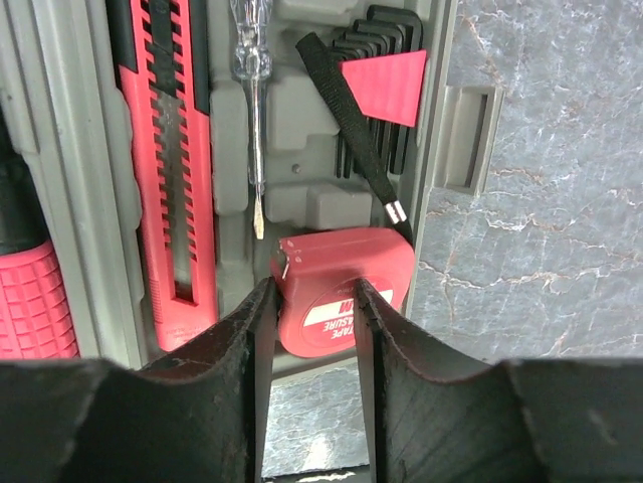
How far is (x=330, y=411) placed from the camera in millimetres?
225

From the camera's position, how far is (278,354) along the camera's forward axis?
0.164 meters

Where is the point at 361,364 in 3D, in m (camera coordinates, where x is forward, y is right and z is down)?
(0.127, 0.013, 0.039)

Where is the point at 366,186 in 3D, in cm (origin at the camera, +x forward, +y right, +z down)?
(16.1, 1.9, -2.3)

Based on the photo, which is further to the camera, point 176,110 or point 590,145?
point 590,145

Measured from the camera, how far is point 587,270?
298 millimetres

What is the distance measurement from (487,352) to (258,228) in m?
0.208

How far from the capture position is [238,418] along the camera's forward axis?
0.078 metres

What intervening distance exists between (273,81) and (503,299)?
212 millimetres

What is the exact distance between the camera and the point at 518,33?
187mm

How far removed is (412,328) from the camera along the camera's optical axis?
9.8 cm

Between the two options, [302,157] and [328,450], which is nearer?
[302,157]

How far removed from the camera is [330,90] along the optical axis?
138 millimetres

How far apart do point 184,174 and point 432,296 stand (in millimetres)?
158

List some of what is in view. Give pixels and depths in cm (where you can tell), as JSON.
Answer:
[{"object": "clear-handled screwdriver", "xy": [251, 60]}, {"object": "red knife", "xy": [166, 151], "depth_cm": 12.1}, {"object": "red tape measure", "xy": [342, 262], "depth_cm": 14.1}]

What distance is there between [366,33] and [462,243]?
0.428 ft

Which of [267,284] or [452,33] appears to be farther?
[452,33]

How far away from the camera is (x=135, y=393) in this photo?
4.1cm
